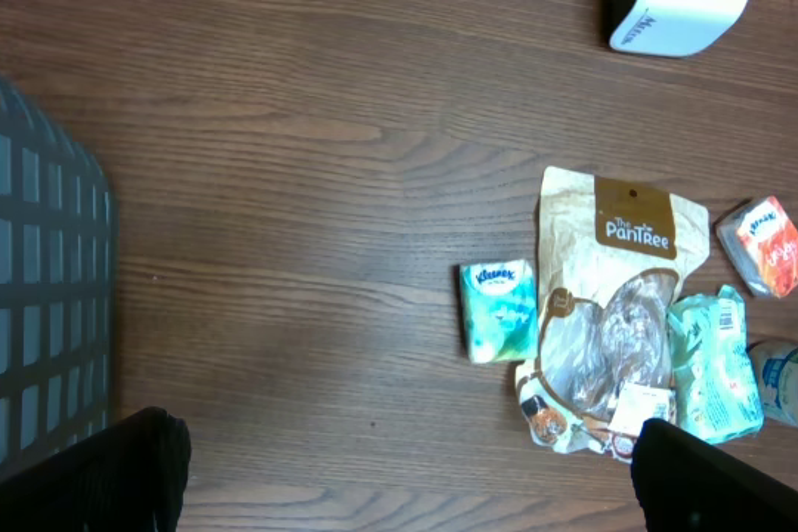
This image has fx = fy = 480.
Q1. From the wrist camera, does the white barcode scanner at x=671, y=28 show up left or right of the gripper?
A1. right

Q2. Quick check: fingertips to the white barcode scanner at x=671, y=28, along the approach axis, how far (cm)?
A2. 35.6 cm

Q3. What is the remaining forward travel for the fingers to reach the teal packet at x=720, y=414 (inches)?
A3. 8.8 in

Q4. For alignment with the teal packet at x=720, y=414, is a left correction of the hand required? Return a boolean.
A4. false

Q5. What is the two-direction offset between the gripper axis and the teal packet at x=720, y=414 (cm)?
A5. 25.6 cm to the right, 20.5 cm down

